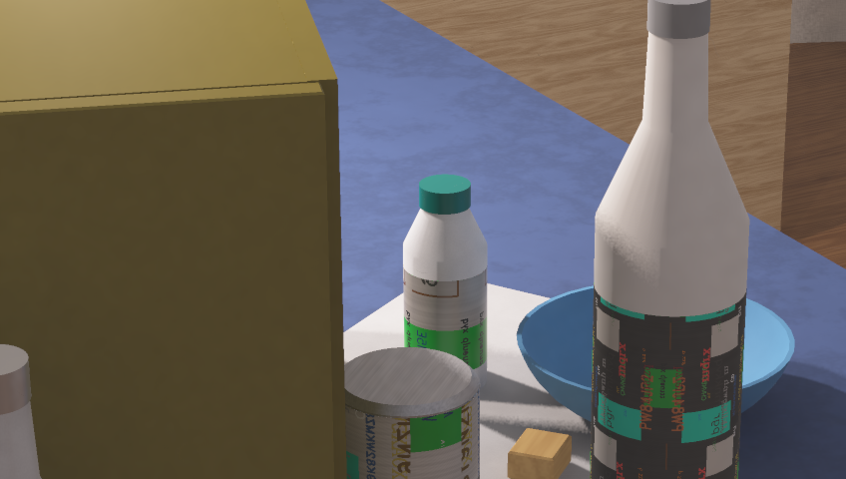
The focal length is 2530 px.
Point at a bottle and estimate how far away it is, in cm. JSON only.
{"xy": [446, 274], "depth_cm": 145.1}
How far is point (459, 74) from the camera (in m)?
2.014
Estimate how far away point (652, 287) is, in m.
1.224
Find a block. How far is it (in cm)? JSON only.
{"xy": [539, 455], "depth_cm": 137.7}
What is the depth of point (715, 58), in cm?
347.3
